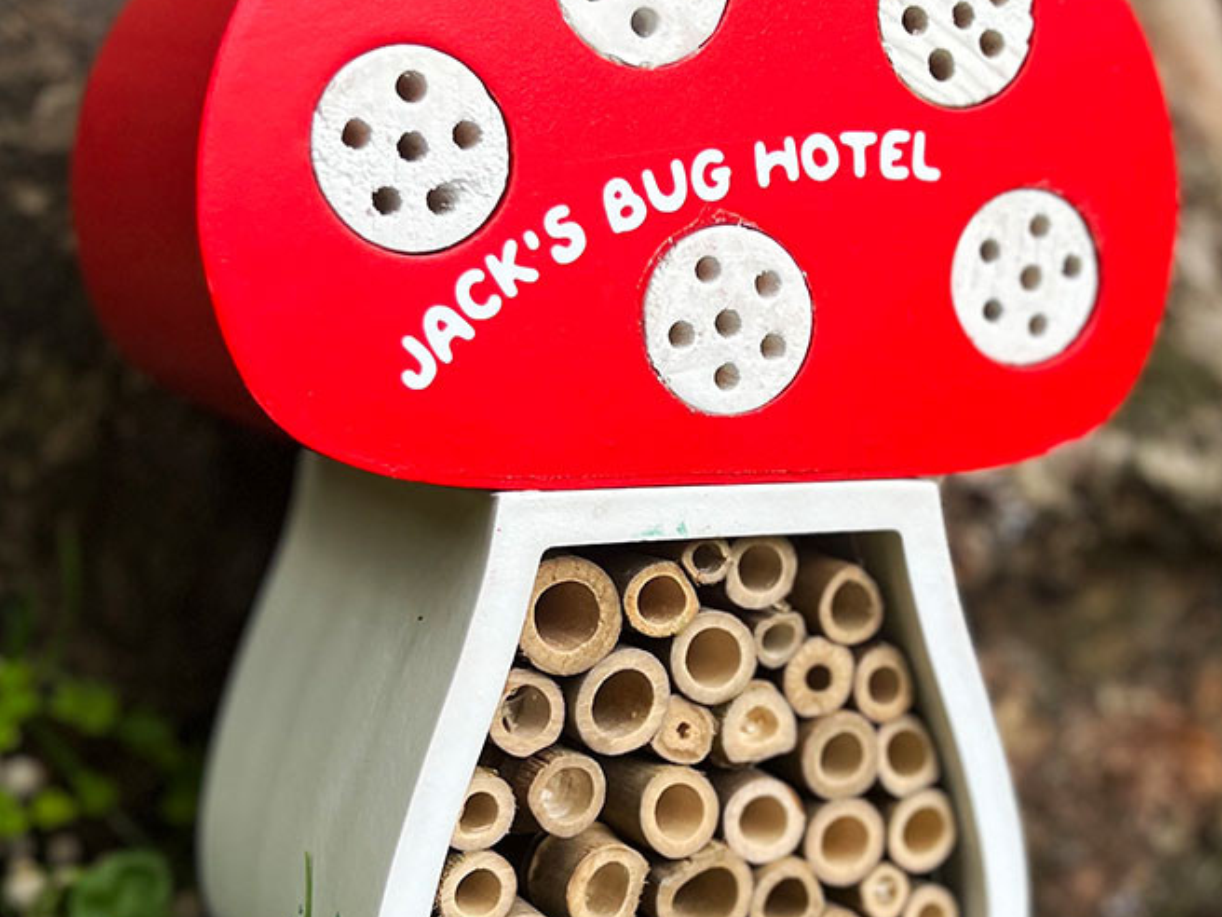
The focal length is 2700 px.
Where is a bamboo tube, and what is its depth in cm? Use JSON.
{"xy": [587, 882], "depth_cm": 50.6}
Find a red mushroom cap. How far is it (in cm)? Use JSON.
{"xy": [641, 142], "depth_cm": 48.5}
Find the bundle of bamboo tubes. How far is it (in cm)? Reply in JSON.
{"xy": [692, 832], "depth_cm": 51.4}
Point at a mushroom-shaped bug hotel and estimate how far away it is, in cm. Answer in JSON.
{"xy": [621, 388], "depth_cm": 49.1}
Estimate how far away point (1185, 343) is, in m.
0.70
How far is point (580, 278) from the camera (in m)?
0.48
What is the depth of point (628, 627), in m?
0.51
